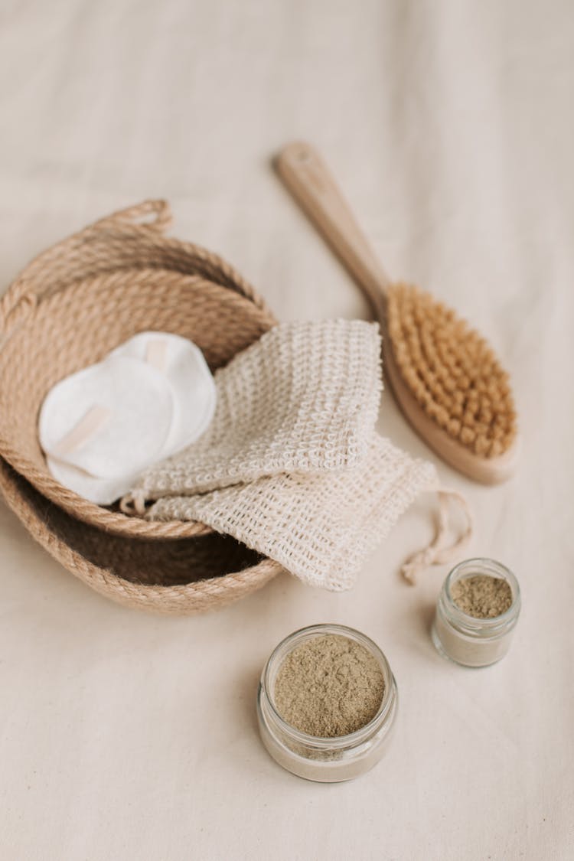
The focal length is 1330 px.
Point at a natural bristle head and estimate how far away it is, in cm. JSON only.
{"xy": [451, 372], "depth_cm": 72.6}
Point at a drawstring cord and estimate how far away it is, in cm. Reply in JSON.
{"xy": [441, 537], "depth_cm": 68.8}
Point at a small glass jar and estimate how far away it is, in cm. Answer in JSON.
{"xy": [316, 746], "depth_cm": 58.3}
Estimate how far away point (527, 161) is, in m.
0.841
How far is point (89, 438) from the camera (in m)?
0.704
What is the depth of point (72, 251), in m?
0.710
